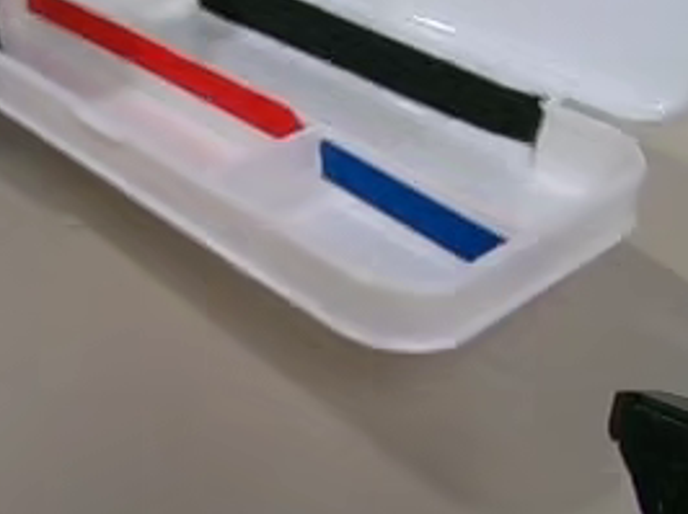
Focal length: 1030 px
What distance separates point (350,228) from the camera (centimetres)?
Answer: 26.6
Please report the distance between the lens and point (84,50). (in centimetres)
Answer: 33.5
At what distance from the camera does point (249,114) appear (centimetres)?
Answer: 30.2
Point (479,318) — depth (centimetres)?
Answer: 22.7
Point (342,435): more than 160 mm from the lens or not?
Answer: yes
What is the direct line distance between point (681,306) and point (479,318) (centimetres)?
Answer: 8.7
